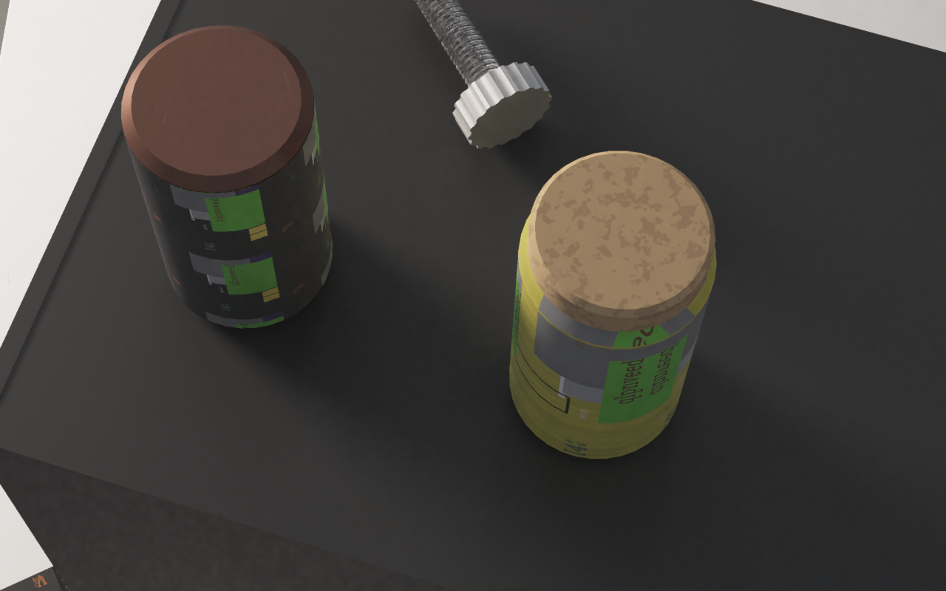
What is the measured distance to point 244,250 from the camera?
2.227 feet

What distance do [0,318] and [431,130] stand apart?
0.629 metres

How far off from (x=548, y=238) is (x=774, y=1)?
87.5 cm

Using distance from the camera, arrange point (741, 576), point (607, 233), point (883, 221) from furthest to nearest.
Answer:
point (883, 221) > point (741, 576) > point (607, 233)

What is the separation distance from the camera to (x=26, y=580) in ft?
3.927

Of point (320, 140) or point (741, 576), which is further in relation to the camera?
point (320, 140)

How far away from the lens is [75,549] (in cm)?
83.4

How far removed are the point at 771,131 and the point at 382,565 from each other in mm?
243

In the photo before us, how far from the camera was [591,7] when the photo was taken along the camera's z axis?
0.810 metres

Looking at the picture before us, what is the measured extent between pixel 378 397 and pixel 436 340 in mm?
33

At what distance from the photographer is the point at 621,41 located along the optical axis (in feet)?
2.635

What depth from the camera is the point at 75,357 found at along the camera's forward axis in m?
0.739

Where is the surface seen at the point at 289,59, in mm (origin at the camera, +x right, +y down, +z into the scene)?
(-63, -81, 656)

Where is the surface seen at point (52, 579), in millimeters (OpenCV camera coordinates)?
(-265, 179, 1197)

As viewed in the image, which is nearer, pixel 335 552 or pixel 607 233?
pixel 607 233

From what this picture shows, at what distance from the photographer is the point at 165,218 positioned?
0.671 m

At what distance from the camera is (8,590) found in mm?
1194
